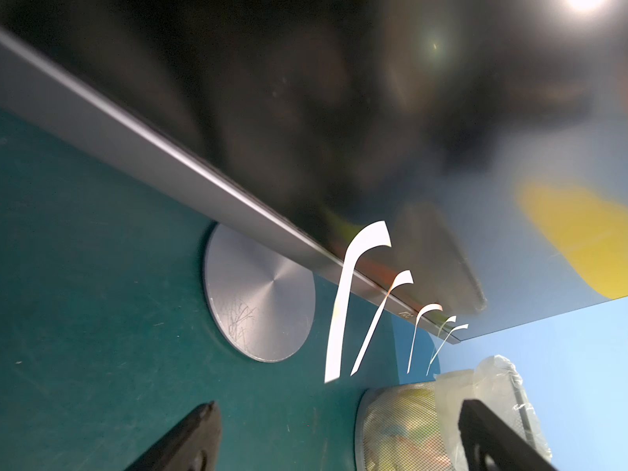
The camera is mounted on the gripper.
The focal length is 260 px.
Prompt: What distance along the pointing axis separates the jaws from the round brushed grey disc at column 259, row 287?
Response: Around 21.0 cm

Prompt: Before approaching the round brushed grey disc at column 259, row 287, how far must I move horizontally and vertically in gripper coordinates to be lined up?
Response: Left by 10.3 cm, down by 9.8 cm

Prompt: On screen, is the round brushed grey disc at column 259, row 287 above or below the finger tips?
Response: Above

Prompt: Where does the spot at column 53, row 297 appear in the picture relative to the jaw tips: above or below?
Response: Above

